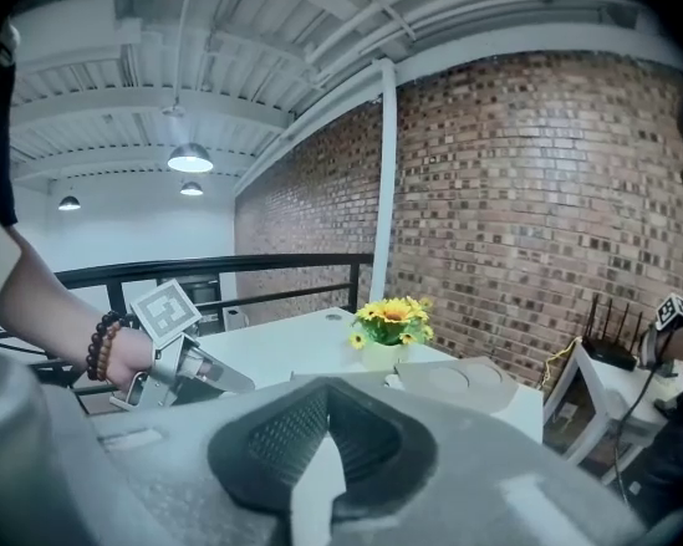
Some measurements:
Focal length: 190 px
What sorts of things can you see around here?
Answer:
I can see a potted bunch of flowers on a table, a person's arm with a hand-held device, hanging lamps, a railing, a brick wall and a device with several antennas.
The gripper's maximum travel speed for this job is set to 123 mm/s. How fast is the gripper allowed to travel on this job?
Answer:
It may travel at up to 123 mm/s.
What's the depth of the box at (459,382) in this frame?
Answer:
The box at (459,382) sits about 0.29 metres away.
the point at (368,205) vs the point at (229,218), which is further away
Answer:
That's the point at (229,218).
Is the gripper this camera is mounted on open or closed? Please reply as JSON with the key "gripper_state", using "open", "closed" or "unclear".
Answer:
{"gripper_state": "unclear"}
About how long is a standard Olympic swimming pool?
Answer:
A standard Olympic swimming pool is 50 metres long.
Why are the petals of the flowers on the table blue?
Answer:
They're yellow, not blue.
